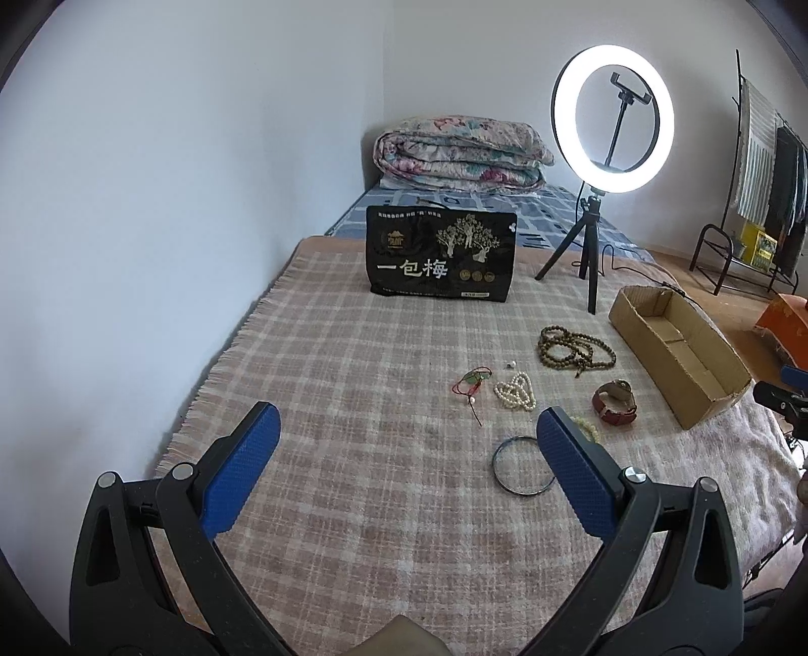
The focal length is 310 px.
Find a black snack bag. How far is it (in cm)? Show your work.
Pixel: (442, 258)
Edge pixels: (365, 248), (514, 256)
Apparent size = sqrt((514 - 365)^2 + (256 - 248)^2) = 149 px
Physical size: about 23.8 cm
Depth = focal length * physical size / apparent size = 310 * 23.8 / 149 = 49.5 cm
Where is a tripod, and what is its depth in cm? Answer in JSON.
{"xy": [592, 234], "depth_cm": 46.1}
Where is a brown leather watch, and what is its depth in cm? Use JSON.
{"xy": [614, 401], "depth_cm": 32.1}
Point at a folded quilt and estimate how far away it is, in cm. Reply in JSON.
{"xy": [460, 154], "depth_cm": 111.5}
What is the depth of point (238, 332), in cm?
42.8
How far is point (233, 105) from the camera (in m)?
0.335
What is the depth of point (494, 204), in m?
1.056
